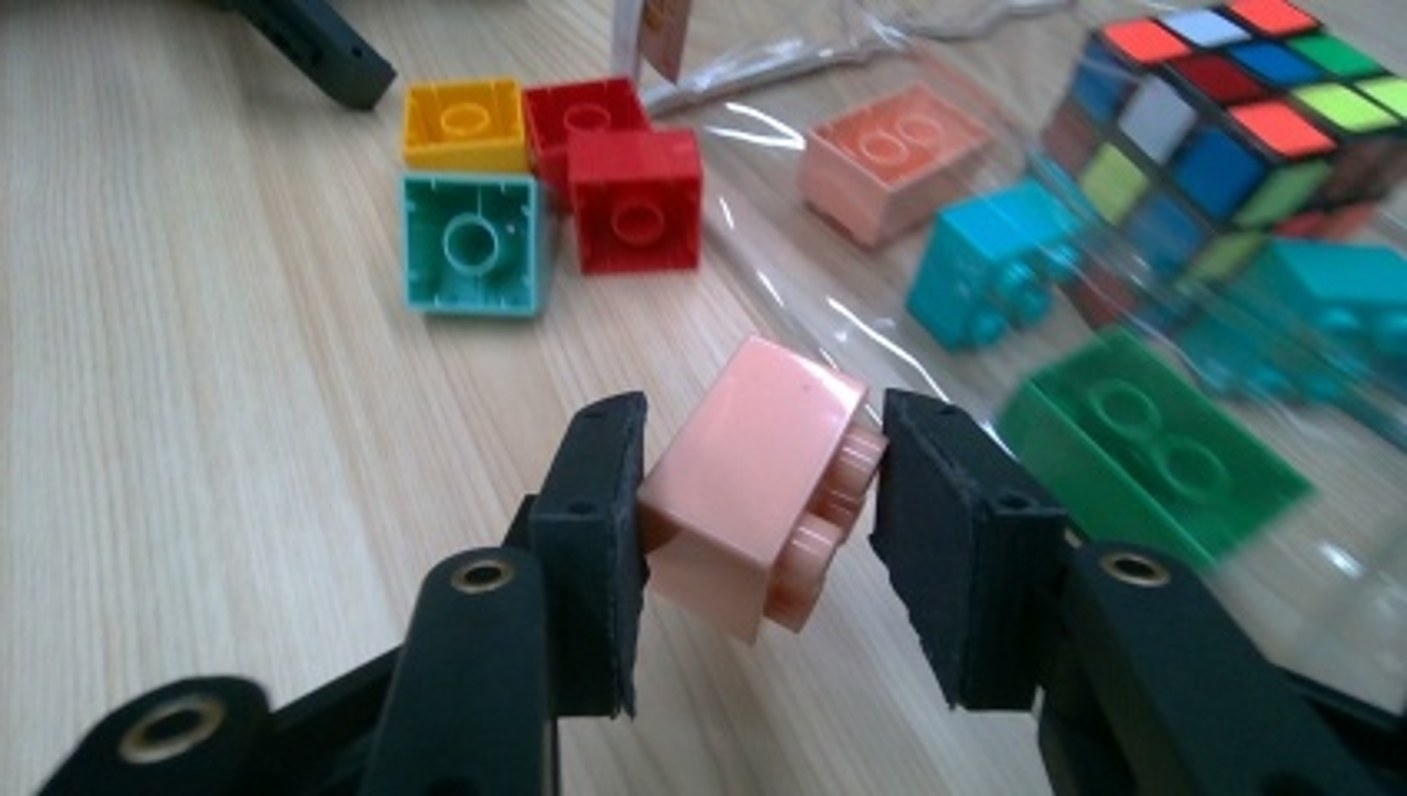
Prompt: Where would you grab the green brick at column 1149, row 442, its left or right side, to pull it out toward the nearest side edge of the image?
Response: right

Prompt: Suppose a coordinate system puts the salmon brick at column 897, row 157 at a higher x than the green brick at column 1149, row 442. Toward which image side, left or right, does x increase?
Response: left

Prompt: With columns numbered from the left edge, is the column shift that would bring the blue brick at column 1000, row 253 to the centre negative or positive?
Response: negative

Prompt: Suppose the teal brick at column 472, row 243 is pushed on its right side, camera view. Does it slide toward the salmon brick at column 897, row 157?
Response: no

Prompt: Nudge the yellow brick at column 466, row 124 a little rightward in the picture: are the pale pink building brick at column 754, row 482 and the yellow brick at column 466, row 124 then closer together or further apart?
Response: closer together

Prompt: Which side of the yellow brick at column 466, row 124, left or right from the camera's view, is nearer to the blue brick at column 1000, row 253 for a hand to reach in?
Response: right

